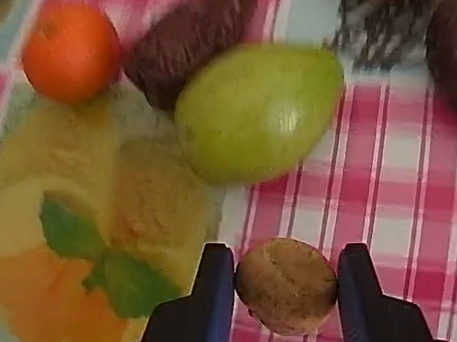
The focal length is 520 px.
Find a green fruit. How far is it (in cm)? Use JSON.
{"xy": [261, 105], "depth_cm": 13.7}
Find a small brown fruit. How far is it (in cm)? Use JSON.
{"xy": [284, 279], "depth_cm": 11.4}
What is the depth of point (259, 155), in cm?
14.0
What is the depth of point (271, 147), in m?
0.139
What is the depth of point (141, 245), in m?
0.167
